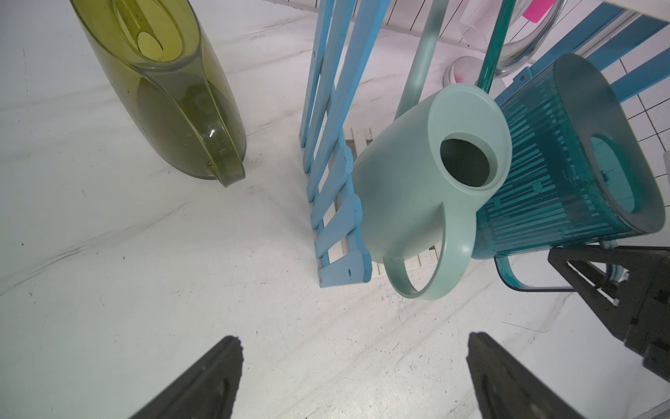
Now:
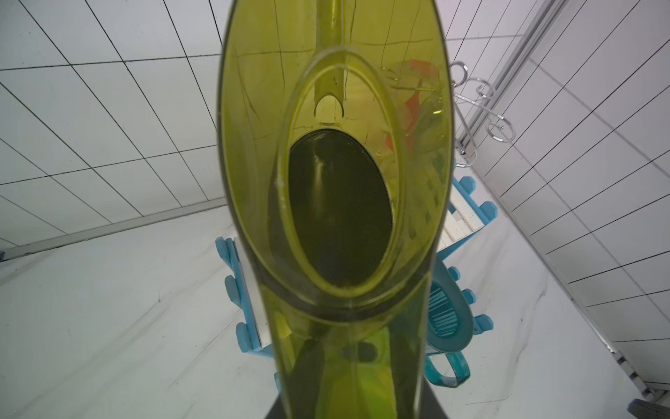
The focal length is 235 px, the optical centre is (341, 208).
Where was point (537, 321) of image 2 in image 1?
hidden
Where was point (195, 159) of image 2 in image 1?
out of view
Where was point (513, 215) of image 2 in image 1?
hidden
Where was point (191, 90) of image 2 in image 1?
out of view
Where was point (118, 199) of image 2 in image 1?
out of view
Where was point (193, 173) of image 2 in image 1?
out of view
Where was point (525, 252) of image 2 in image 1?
hidden
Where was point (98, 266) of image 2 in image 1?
out of view
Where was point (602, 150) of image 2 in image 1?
out of view
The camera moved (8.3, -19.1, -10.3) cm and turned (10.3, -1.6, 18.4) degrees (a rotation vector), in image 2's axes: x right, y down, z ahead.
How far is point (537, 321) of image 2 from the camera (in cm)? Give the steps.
Match in image 1: hidden, so can't triangulate
Depth ≈ 52.1 cm
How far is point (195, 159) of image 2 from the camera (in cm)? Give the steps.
Match in image 1: out of view, so can't triangulate
Depth ≈ 48.2 cm
